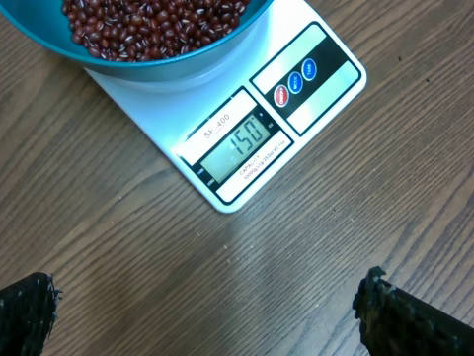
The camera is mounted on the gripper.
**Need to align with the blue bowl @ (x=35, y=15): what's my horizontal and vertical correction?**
Left by 0.099 m, then up by 0.076 m.

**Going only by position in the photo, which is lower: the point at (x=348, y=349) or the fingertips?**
The point at (x=348, y=349).

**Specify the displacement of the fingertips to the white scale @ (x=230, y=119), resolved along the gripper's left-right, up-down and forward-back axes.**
Right by 0.014 m, then up by 0.010 m, then forward by 0.152 m.

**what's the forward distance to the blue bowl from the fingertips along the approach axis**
0.131 m.

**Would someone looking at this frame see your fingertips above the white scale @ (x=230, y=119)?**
No.

